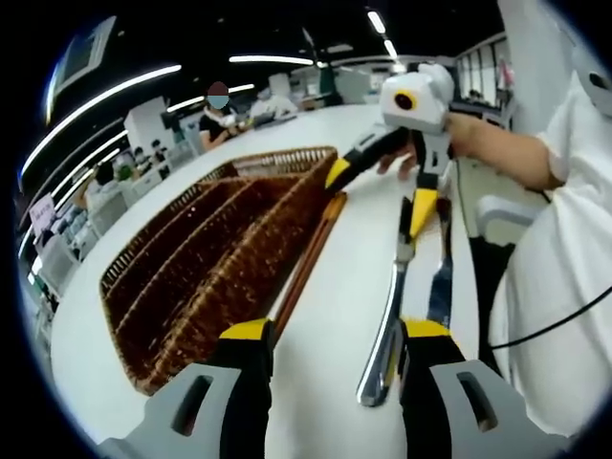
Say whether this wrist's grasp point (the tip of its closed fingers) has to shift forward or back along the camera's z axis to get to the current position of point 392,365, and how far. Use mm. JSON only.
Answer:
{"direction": "back", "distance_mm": 24}

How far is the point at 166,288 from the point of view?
142 millimetres

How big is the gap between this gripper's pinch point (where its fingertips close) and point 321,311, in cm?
1.8

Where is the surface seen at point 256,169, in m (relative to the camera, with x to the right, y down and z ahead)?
(-0.132, -0.128, 0.362)

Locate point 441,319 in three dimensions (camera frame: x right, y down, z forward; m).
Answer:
(0.081, 0.058, 0.115)

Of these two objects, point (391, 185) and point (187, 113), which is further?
point (187, 113)

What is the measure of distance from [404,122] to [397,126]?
0.64 inches

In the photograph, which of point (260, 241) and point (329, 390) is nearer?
point (329, 390)

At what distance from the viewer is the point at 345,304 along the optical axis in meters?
0.143

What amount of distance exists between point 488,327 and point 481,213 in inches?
10.40

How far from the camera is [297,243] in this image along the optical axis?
19.7cm

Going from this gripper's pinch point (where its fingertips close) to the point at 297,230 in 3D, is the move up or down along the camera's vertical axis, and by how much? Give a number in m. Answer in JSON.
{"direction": "up", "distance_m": 0.055}

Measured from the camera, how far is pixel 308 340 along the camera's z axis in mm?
124

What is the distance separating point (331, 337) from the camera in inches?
4.91

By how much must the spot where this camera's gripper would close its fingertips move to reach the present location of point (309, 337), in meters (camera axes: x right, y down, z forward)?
(-0.008, 0.019, 0.002)

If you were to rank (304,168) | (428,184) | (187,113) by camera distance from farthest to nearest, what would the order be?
(187,113), (304,168), (428,184)

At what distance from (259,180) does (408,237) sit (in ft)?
0.628

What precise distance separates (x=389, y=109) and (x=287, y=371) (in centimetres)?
27.0

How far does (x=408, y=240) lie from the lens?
17.6cm

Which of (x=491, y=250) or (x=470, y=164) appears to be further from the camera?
(x=470, y=164)

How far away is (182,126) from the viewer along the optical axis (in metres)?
2.637

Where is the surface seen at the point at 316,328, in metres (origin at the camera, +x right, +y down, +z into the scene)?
(-0.006, 0.065, 0.131)

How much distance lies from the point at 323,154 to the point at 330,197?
8.5 cm

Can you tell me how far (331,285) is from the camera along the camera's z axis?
159 millimetres

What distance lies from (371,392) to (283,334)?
73 millimetres

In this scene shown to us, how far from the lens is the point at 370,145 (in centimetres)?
22.5

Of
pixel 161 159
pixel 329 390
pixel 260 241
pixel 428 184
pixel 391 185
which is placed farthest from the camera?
pixel 161 159
